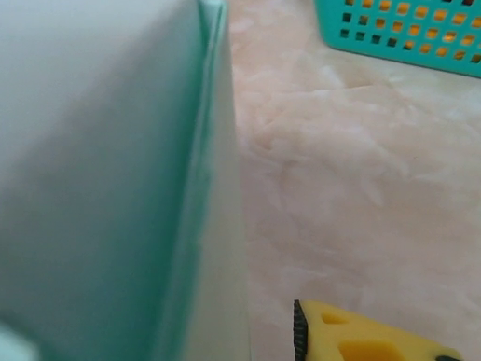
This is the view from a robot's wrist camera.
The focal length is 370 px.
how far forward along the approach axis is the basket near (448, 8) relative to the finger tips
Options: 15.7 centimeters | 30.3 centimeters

15.7 centimeters

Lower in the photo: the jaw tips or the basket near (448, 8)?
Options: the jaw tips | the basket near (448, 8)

the jaw tips

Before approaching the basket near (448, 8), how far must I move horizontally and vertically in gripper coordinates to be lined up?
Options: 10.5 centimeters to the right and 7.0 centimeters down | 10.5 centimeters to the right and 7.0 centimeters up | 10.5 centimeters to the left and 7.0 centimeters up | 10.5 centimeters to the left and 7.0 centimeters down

10.5 centimeters to the right and 7.0 centimeters up

